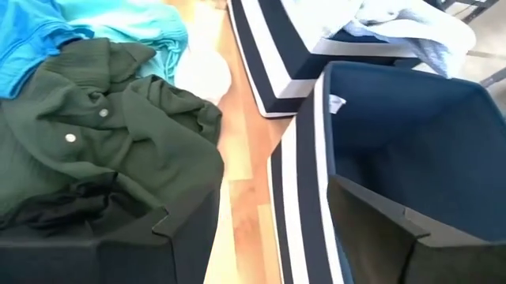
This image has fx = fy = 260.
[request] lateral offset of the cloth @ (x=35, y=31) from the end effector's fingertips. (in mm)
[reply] left 304 mm
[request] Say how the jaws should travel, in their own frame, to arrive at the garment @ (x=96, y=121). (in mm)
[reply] left 232 mm, down 43 mm and forward 250 mm
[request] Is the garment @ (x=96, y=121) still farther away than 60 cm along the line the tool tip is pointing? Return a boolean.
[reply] false
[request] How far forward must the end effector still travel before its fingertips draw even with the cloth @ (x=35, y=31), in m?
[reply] approx. 0.277 m
